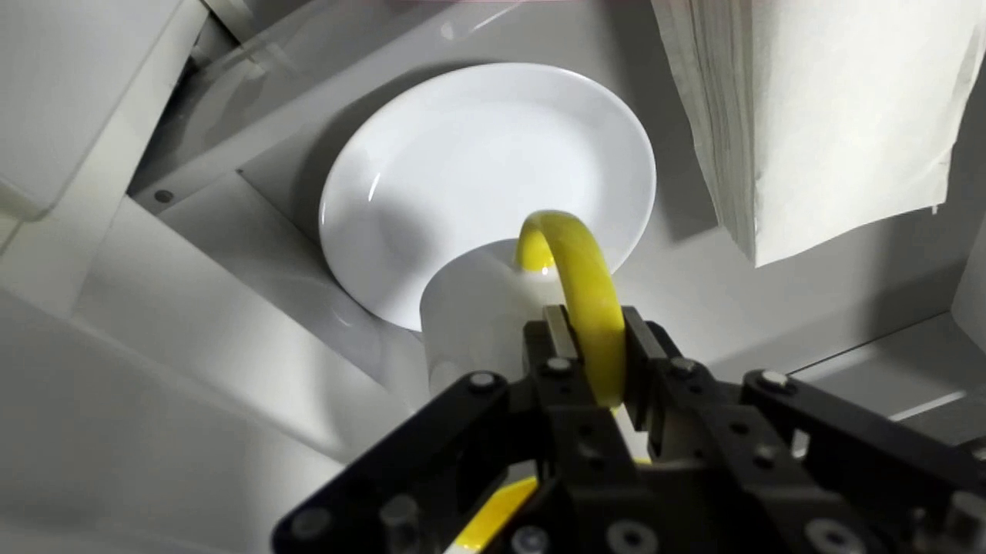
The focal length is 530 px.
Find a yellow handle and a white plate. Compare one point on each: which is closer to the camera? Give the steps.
Yellow handle: pixel (556, 243), depth ~ 16.4 cm
White plate: pixel (508, 139), depth ~ 27.6 cm
Depths: 16.4 < 27.6
Closer: yellow handle
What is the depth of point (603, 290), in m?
0.152
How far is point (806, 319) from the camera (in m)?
0.473
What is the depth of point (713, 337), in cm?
46.5
